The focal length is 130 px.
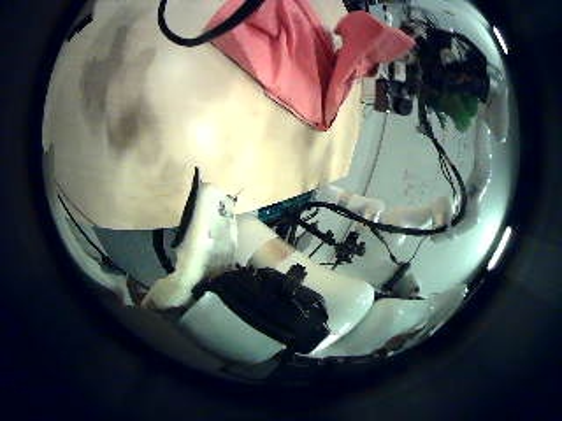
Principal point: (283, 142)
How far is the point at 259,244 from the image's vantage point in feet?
0.599

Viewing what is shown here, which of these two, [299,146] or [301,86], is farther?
[299,146]

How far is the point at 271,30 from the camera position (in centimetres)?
15.4

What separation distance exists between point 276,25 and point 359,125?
817 millimetres

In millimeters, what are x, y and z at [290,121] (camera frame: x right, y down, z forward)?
(16, -43, 281)

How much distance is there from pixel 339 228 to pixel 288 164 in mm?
1433

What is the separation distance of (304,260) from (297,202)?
0.349m

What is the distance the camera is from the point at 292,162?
0.324 meters

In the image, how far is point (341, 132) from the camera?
0.545 m

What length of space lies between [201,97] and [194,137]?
51 millimetres

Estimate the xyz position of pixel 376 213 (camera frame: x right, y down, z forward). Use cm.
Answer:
(35.9, 27.3, 40.2)

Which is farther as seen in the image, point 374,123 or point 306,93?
point 374,123

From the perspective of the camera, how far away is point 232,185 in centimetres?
21.1

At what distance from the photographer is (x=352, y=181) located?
48.29 inches

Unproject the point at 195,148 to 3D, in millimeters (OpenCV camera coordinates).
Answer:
(-113, 8, 153)

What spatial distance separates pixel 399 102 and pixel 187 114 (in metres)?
0.336

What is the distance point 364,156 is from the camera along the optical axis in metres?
1.174

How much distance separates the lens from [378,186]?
1054 millimetres

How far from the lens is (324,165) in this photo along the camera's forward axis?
1.600ft

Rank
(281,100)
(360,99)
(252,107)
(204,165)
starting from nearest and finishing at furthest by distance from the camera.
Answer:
(204,165) < (252,107) < (281,100) < (360,99)

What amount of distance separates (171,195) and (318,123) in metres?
0.333

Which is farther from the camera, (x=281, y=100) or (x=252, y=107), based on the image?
(x=281, y=100)

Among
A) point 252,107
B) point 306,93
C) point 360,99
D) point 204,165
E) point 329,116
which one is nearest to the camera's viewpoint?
point 204,165
